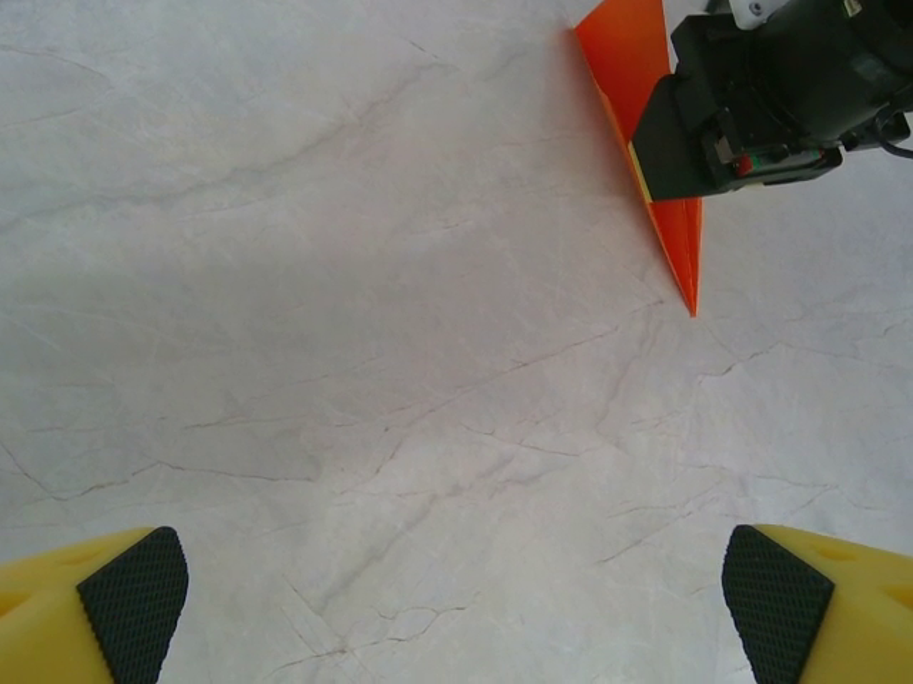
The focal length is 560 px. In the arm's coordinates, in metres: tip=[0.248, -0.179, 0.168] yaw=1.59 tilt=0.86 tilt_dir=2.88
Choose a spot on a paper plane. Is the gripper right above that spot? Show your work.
Paper plane: at (628, 57)
Where the gripper would land: (334, 554)
Offset right in the picture ≈ 0.141 m
Offset up in the picture ≈ 0.265 m
Picture right, in the arm's axes = (cos(yaw), sin(yaw)) = (cos(1.59), sin(1.59)) = (-0.019, 1.000)
Picture up, in the arm's axes = (-sin(yaw), cos(yaw)) = (-1.000, -0.019)
Move = offset right × picture right + offset up × picture up = 0.141 × (-0.019, 1.000) + 0.265 × (-1.000, -0.019) = (-0.268, 0.136) m
New position = tip + move = (0.248, -0.179) + (-0.268, 0.136) = (-0.020, -0.043) m
Length of the move = √((-0.268)² + 0.136²) = 0.301 m
Lined up (within 0.02 m)? 0.301 ≥ 0.02, so no
